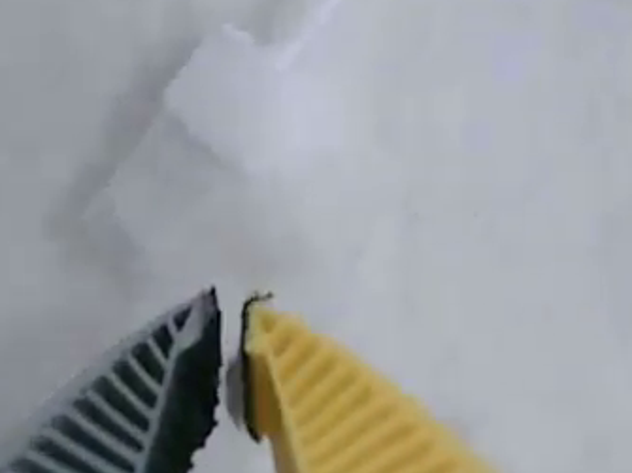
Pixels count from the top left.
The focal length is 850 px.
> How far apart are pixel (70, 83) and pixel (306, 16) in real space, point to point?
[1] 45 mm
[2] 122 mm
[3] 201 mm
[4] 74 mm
[1] 45 mm
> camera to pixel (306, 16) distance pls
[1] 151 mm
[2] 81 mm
[1] 151 mm
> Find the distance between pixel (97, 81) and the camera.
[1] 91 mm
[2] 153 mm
[2] 153 mm
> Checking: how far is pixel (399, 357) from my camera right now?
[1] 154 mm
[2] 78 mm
[1] 154 mm
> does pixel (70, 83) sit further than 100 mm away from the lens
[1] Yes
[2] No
[1] Yes
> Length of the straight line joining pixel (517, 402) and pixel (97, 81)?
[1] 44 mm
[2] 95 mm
[2] 95 mm
